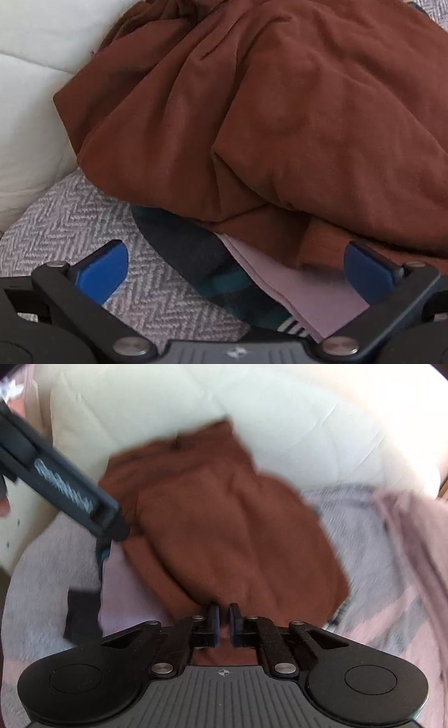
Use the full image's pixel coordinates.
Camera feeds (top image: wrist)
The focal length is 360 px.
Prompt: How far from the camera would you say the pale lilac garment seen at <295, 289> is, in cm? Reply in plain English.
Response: From the viewpoint of this photo, the pale lilac garment seen at <295, 289> is 19.0 cm away.

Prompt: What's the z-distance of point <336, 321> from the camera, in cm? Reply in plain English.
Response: Point <336, 321> has a depth from the camera of 18.2 cm.

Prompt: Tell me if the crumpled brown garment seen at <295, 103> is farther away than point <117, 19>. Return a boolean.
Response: false

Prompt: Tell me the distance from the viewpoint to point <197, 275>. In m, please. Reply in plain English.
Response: Measured from the camera, point <197, 275> is 0.217 m away.

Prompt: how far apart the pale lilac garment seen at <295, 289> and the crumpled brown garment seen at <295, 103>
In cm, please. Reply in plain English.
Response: The real-world distance between the pale lilac garment seen at <295, 289> and the crumpled brown garment seen at <295, 103> is approximately 10.3 cm.

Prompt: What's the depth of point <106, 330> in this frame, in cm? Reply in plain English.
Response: From where the picture was taken, point <106, 330> is about 6.8 cm away.

